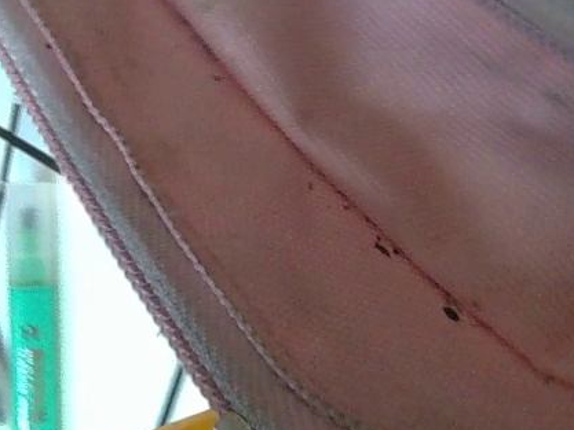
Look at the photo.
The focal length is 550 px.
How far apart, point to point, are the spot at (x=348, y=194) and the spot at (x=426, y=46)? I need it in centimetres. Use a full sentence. The actual distance between the spot at (x=348, y=194) and the spot at (x=426, y=46) is close to 3.6 centimeters.
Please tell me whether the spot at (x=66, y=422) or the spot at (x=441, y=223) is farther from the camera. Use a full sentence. Of the spot at (x=66, y=422) and the spot at (x=441, y=223), the one with the larger depth is the spot at (x=66, y=422).
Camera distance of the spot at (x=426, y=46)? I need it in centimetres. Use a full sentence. Measured from the camera, the spot at (x=426, y=46) is 12.2 centimeters away.
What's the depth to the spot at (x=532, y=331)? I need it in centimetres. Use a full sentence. The estimated depth of the spot at (x=532, y=331) from the camera is 11.2 centimeters.
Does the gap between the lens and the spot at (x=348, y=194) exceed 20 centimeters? no
